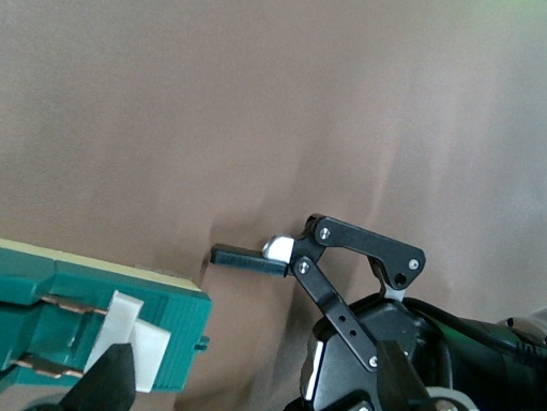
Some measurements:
Which is the far one, the surface at (451,171) or the surface at (203,285)?
A) the surface at (451,171) B) the surface at (203,285)
A
what depth is the surface at (443,169) at
A) 1305 mm B) 310 mm C) 2676 mm D) 636 mm
B
How far does the surface at (231,371) lie from the point of view of this shot?
A) 408 mm B) 236 mm
B
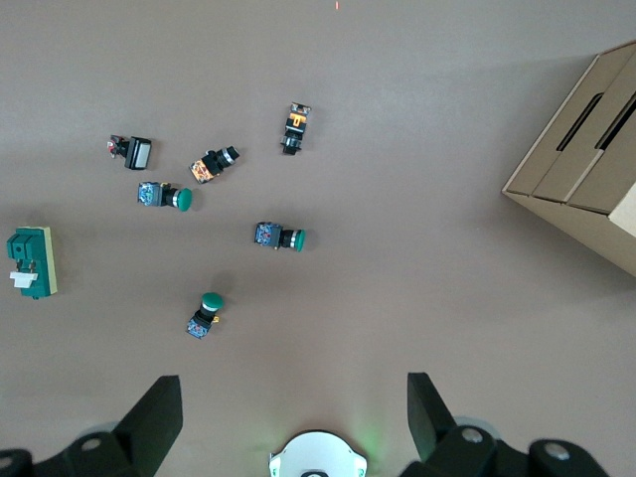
Which is the far one, the surface at (77,284) or the surface at (369,79)?
A) the surface at (369,79) B) the surface at (77,284)
B
what depth is the surface at (438,204) at
A) 407 mm B) 633 mm
B
How far does the surface at (121,364) lie from the point of view of this shot?
A) 1108 mm B) 721 mm C) 2616 mm D) 1703 mm
B
